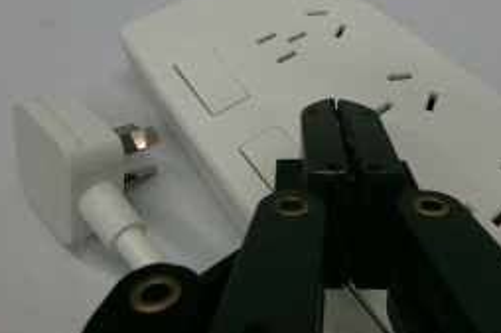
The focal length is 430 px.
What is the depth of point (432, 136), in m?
0.12
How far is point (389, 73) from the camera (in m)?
0.14
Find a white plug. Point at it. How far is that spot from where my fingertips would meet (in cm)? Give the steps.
Where the fingertips would meet: at (333, 135), depth ≈ 11.2 cm
White plug: at (71, 150), depth ≈ 10.9 cm
Ahead = object depth − fingertip depth = 10.9 − 11.2 = -0.3 cm
Right of the fingertips ≈ -6.7 cm
Down from the fingertips ≈ 0.4 cm
Total distance = √(ahead² + right² + down²) = √((-0.3)² + (-6.7)² + 0.4²) = 6.7 cm
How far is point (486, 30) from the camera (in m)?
0.19
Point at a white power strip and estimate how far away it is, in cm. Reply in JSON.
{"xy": [275, 44], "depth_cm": 15.1}
